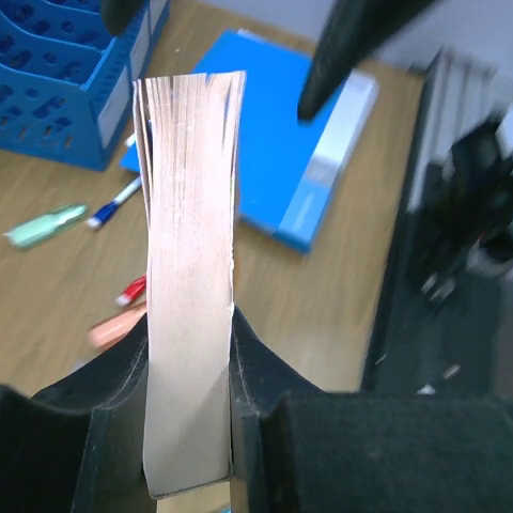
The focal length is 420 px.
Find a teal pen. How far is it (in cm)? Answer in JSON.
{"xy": [35, 230], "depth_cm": 45.0}
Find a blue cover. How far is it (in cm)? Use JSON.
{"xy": [282, 203], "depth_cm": 47.4}
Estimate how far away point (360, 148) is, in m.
0.567
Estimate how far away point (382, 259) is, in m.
0.495
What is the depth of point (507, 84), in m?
0.651
